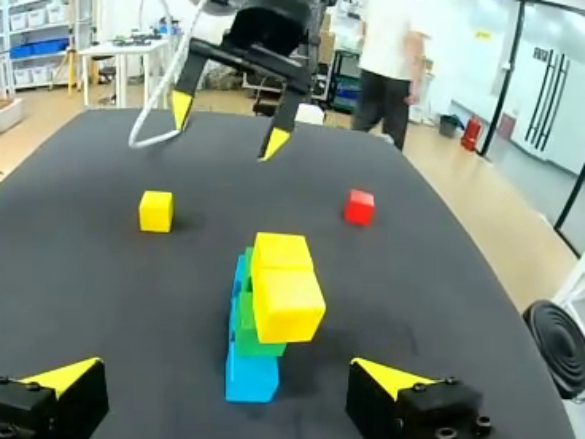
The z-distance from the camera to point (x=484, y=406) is 22 centimeters.
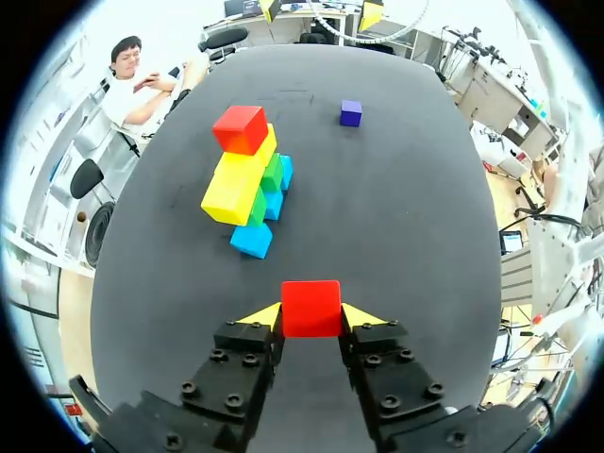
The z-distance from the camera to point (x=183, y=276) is 20 centimeters.
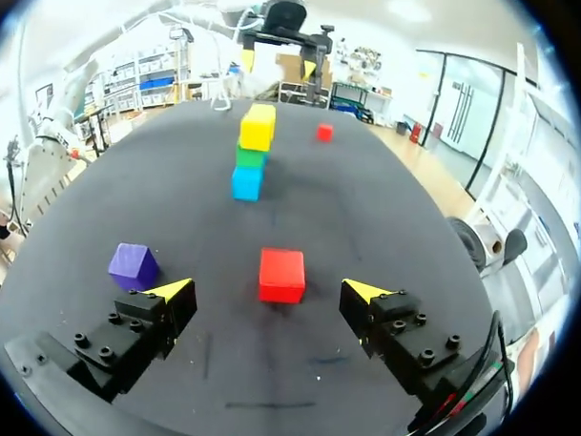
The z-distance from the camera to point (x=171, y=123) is 41 centimeters.
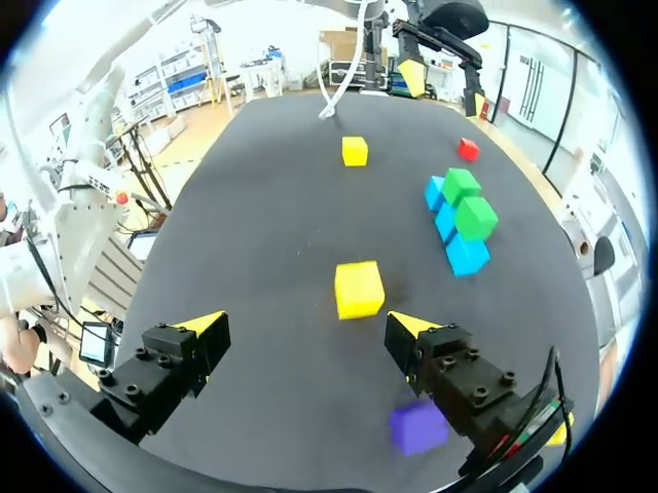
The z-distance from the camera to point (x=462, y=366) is 5 centimeters.
